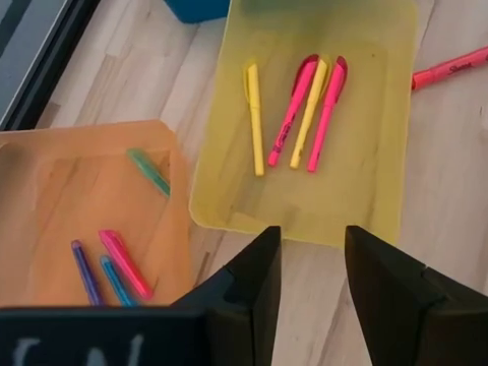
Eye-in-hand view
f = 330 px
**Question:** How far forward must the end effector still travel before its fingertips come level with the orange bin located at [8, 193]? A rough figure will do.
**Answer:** Roughly 0.21 m

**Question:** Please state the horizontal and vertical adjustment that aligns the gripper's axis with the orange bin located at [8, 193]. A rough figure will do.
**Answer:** Left: 0.30 m and down: 0.07 m

